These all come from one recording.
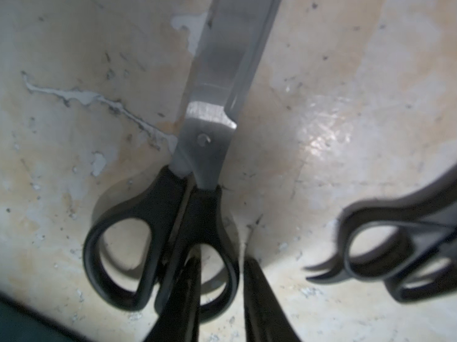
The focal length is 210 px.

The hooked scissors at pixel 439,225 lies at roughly 6.9 centimetres from the camera.
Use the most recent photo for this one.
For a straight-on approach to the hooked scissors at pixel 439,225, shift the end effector 7.5 centimetres right and 3.7 centimetres up.
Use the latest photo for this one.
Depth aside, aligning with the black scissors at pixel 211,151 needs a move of 0.1 centimetres left and 5.6 centimetres up.
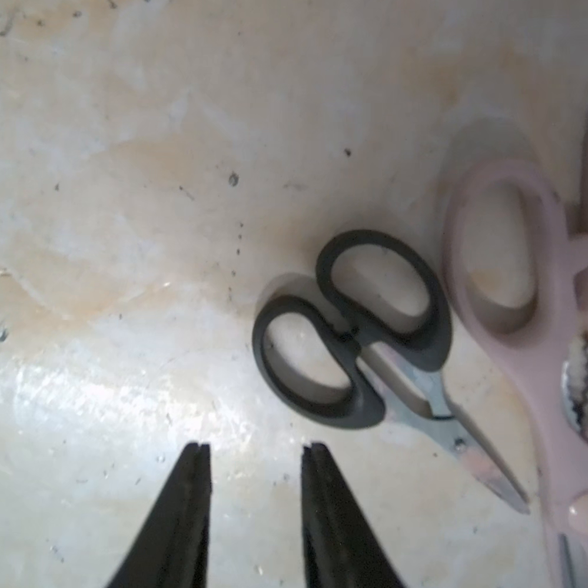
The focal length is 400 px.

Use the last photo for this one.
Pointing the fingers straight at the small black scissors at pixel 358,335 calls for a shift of 3.7 centimetres right and 0.7 centimetres up.
